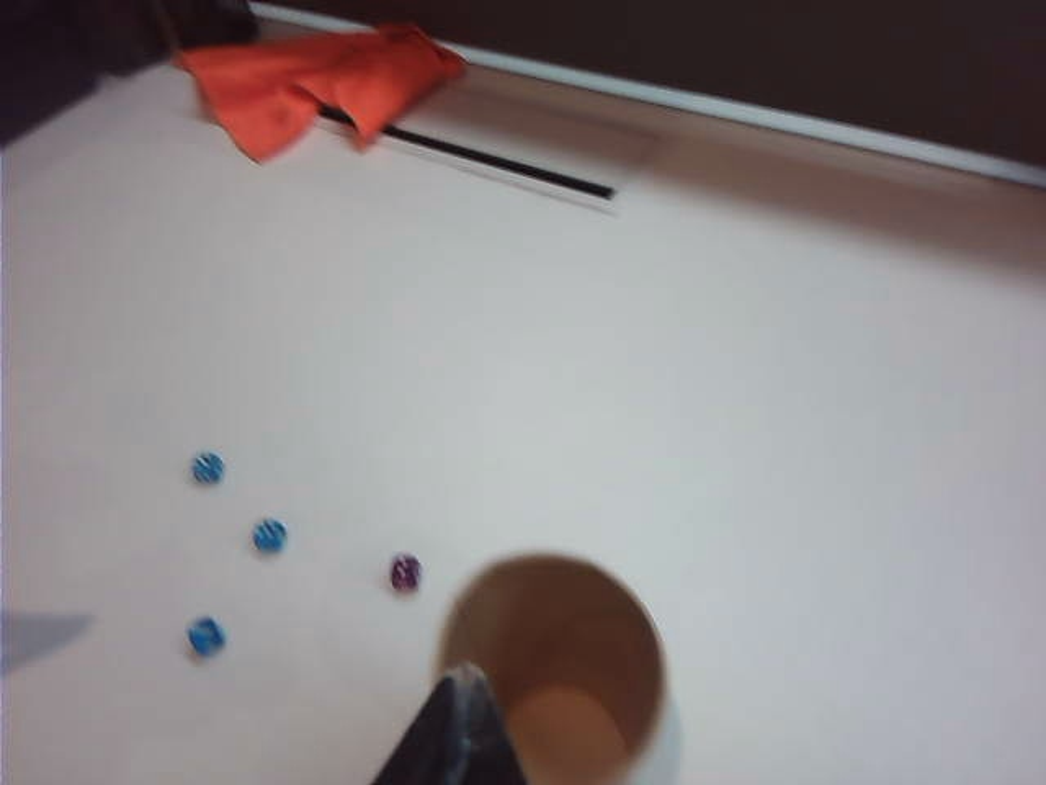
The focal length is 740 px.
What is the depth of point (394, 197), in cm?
57.2
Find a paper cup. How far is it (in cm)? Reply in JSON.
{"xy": [572, 656], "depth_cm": 29.2}
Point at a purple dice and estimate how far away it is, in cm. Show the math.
Location: (406, 573)
Endpoints: (404, 553), (404, 594)
Span in pixels = 594 - 553 = 41 px
True span ~ 2.0 cm
Distance from the camera = focal length * true span / span in pixels = 740 * 2.0 / 41 = 36.1 cm
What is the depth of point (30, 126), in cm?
68.7
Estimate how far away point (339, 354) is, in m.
0.46
